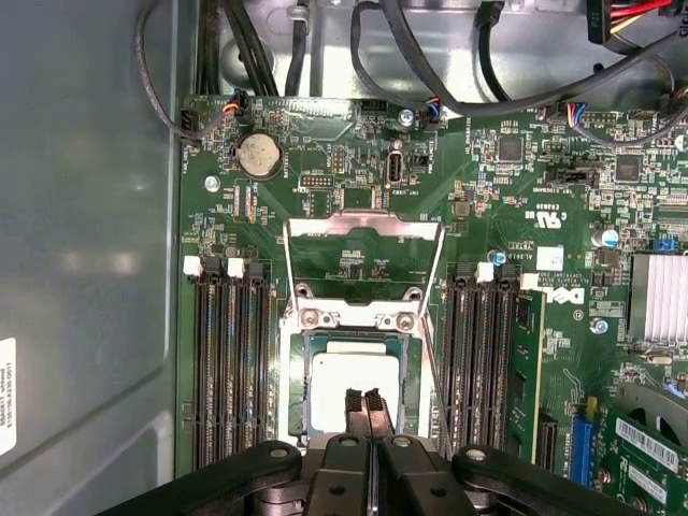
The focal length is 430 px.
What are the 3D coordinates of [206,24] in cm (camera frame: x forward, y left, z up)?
(22.4, 7.1, 12.8)

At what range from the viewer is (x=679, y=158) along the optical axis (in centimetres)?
20.8

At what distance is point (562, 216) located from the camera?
0.211 meters

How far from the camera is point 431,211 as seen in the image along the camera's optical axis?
212 mm

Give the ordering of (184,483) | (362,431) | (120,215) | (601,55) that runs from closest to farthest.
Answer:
(184,483) → (362,431) → (120,215) → (601,55)

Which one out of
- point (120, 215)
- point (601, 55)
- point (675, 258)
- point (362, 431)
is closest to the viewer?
point (362, 431)

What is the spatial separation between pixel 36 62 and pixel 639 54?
0.757 feet

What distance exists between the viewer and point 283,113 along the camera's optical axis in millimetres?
211

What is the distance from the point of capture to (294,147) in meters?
0.212

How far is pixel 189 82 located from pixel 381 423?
0.192 meters

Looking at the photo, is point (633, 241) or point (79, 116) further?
point (633, 241)

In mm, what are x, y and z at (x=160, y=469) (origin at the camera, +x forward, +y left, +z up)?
(215, 92, -103)

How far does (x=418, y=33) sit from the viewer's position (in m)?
0.222

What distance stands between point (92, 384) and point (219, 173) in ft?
0.367

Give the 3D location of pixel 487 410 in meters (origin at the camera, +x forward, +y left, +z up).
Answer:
(0.213, -0.073, -0.072)

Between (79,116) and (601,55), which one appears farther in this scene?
(601,55)

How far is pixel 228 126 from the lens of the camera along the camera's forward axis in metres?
0.212

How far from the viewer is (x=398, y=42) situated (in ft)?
0.500

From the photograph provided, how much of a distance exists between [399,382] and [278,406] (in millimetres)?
62

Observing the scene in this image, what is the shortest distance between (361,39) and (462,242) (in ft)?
0.391

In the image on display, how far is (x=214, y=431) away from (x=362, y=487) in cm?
14.8

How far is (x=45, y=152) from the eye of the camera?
0.401 feet

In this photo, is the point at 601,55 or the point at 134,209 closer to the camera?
the point at 134,209
